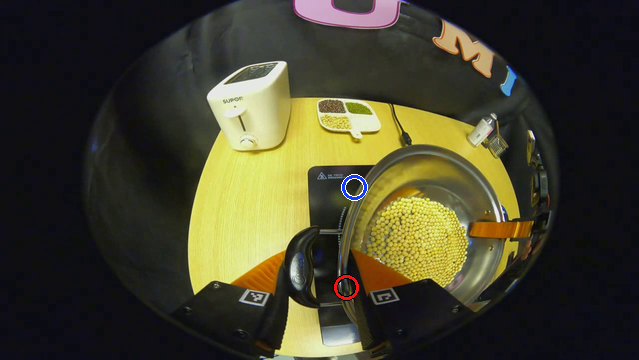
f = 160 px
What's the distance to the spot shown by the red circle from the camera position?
9.5 cm
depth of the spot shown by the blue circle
23.0 cm
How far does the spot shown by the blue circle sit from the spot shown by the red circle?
16.1 cm
